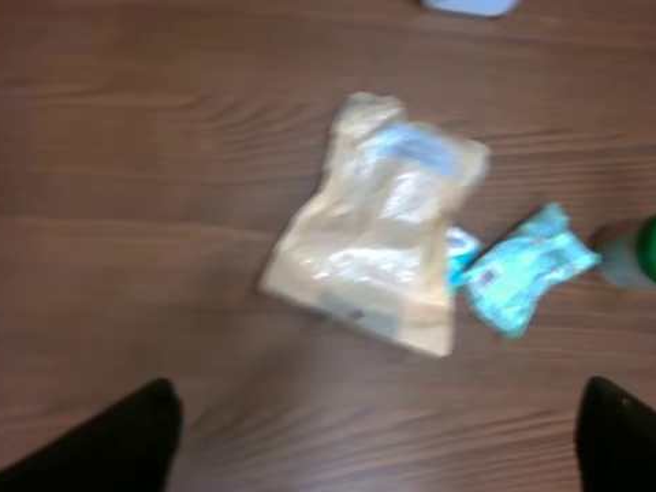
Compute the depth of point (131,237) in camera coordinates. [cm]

~40.6 cm

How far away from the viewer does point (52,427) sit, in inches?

~15.3 in

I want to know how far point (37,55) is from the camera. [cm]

~41.4 cm

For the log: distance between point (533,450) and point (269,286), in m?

~0.304 m

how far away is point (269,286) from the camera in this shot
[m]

~0.342 m

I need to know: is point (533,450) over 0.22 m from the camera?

yes

